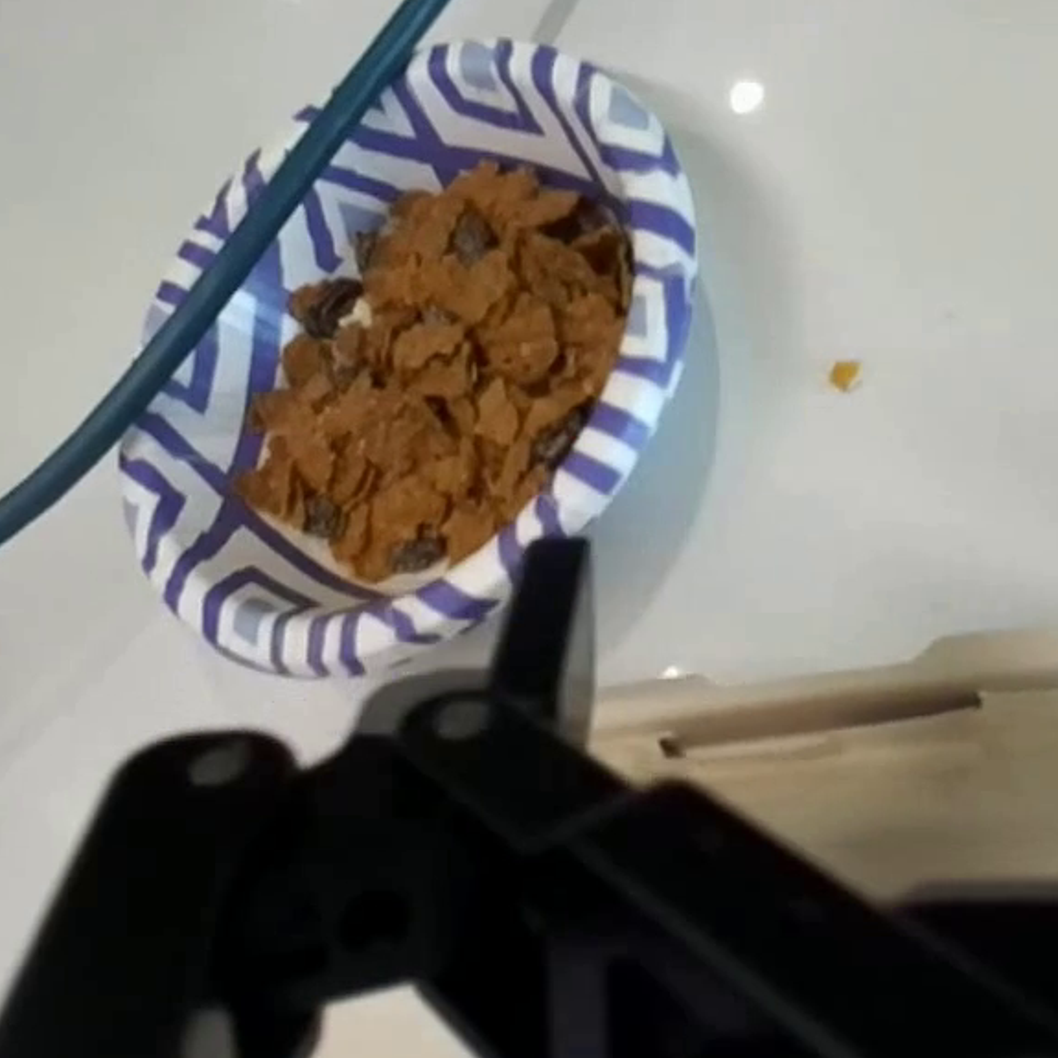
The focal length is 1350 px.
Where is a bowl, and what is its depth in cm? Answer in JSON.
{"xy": [503, 103], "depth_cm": 31.0}
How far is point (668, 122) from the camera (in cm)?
32.3
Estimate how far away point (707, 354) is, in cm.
29.4
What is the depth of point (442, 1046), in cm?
26.1
